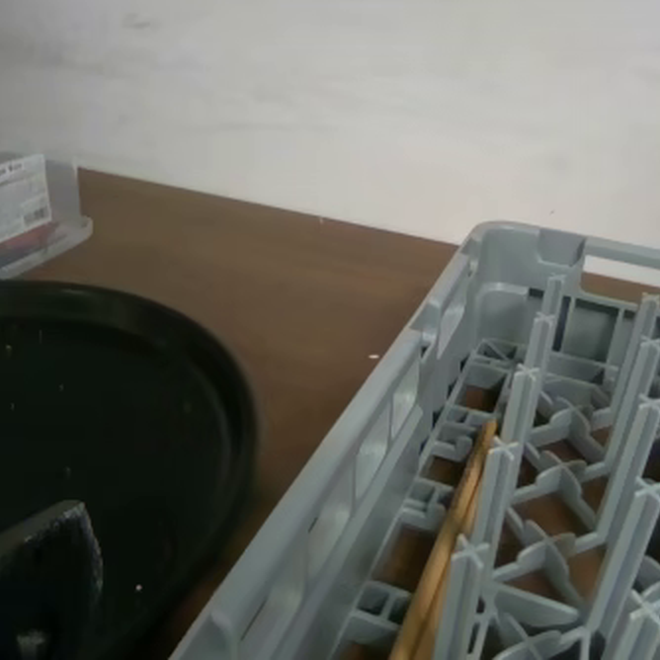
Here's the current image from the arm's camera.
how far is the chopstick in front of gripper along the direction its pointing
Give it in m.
Approximately 0.100 m.
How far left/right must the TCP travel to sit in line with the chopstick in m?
0.007 m to the right.
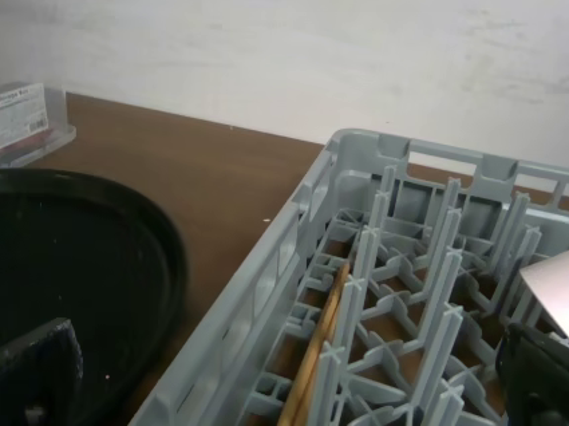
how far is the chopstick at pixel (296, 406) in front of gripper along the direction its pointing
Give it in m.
Approximately 0.100 m.
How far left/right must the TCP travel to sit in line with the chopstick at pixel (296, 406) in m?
0.007 m to the right.
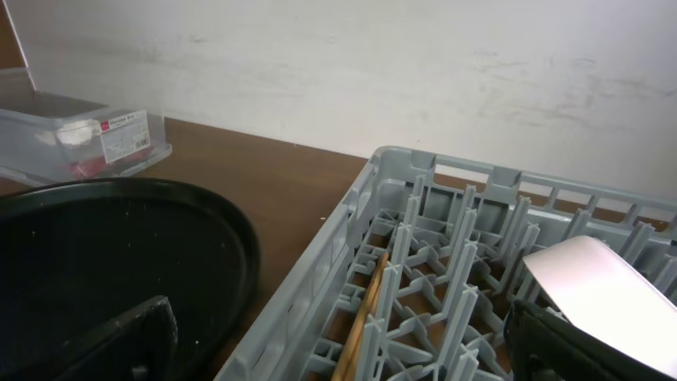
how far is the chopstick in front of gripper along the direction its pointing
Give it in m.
Approximately 0.100 m.
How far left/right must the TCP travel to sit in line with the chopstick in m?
0.007 m to the right.
